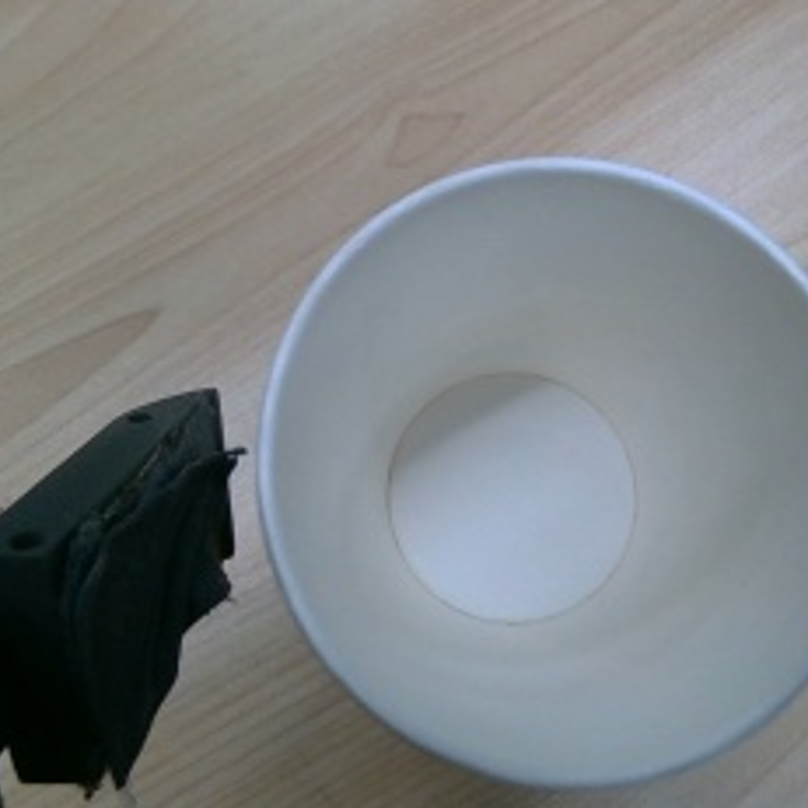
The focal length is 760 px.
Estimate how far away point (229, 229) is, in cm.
17.5
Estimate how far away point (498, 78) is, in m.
0.183
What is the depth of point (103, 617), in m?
0.066
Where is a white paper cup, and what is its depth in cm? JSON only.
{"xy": [571, 442], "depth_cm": 16.3}
